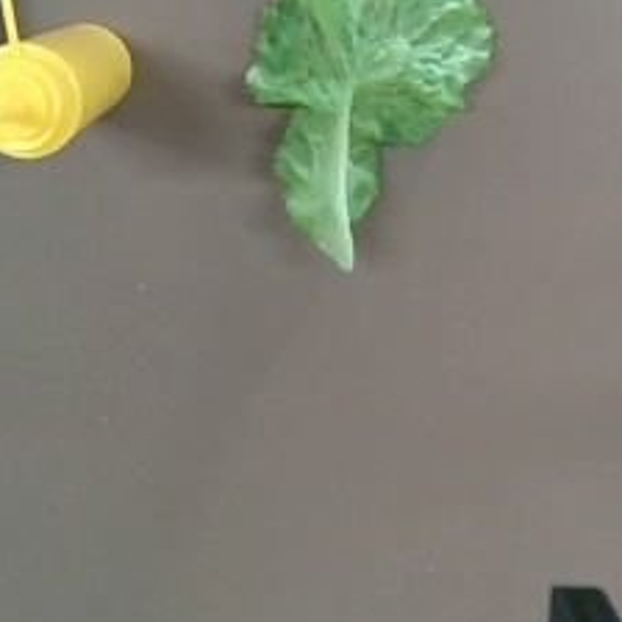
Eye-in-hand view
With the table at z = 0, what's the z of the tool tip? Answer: 43.0 centimeters
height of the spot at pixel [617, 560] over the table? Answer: 0.0 centimeters
